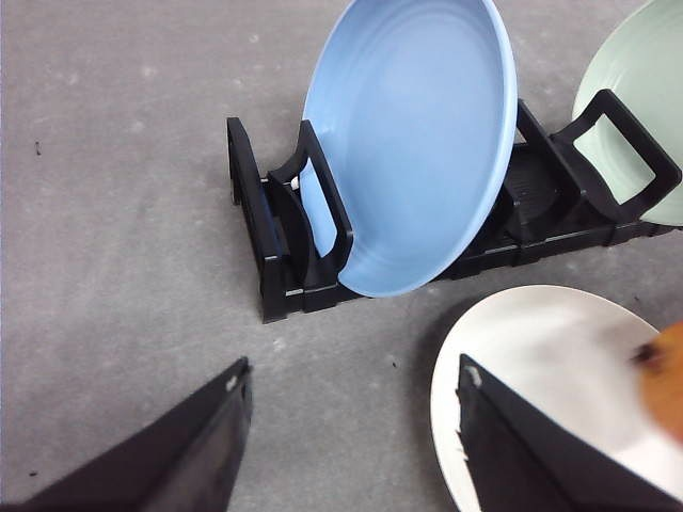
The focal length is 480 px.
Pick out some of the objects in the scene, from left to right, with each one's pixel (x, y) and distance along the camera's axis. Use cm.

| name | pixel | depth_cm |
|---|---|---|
| blue plate | [411, 105] | 31.4 |
| black dish rack | [551, 201] | 41.1 |
| white plate | [568, 352] | 35.6 |
| pale green plate | [641, 62] | 43.7 |

